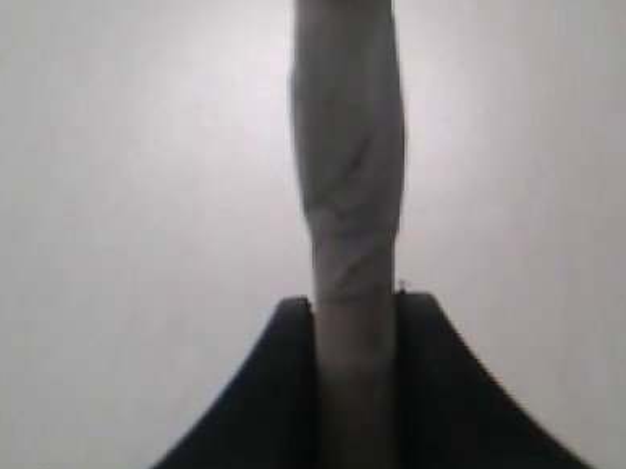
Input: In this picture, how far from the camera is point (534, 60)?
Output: 45.6 centimeters
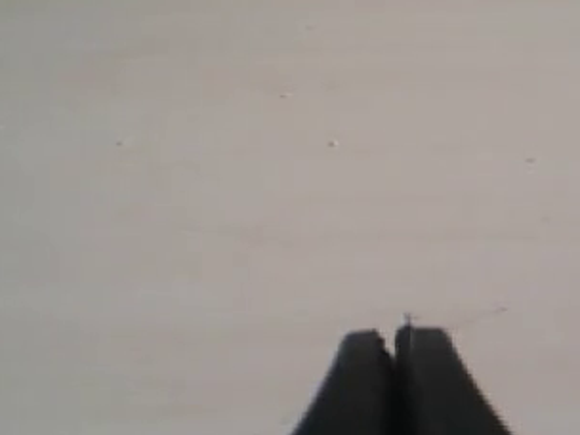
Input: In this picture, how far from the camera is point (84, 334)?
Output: 41.1 centimeters
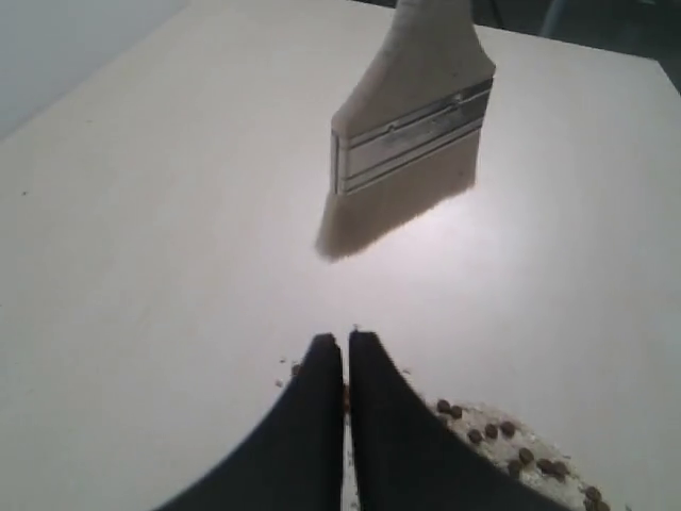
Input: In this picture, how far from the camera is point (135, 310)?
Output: 34.7 centimeters
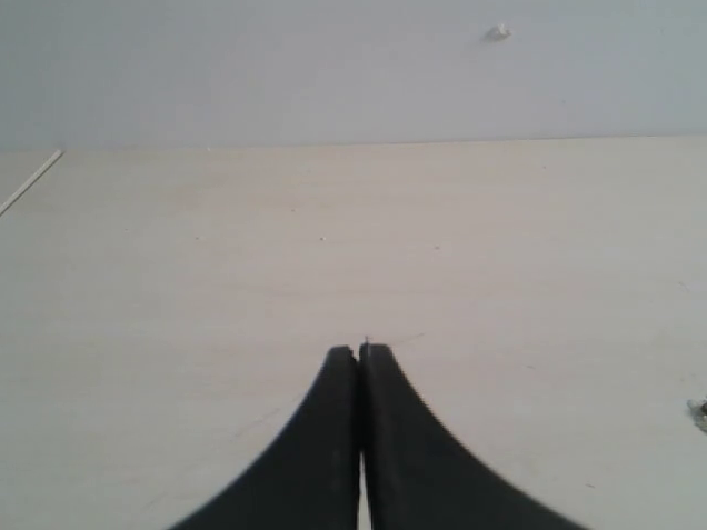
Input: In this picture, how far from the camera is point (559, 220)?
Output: 52.1 centimeters
